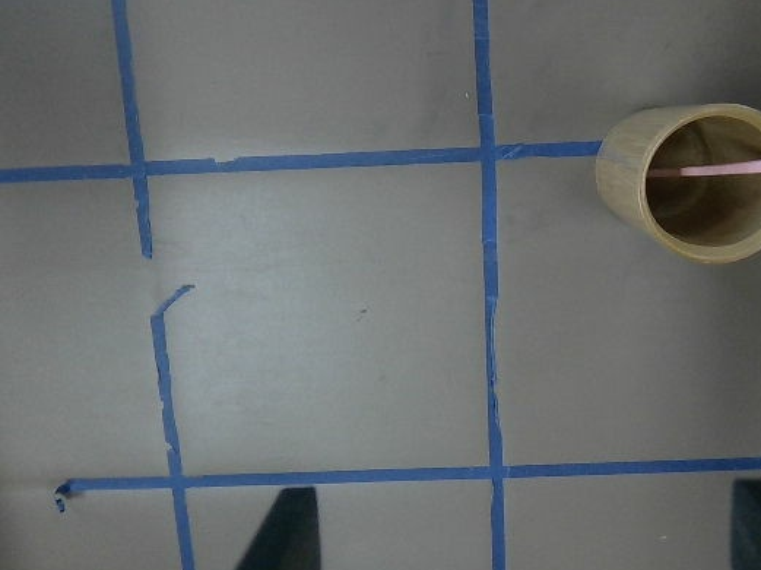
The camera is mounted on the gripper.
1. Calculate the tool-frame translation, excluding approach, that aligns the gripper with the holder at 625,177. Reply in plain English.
The sideways and vertical offset from the gripper's axis to the holder at 625,177 is 7.4 centimetres right and 8.0 centimetres up.
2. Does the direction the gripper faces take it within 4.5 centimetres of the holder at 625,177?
no
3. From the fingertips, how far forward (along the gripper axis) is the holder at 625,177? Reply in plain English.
In the pointing direction, the distance still to close between the jaws and the holder at 625,177 is 22.4 centimetres.
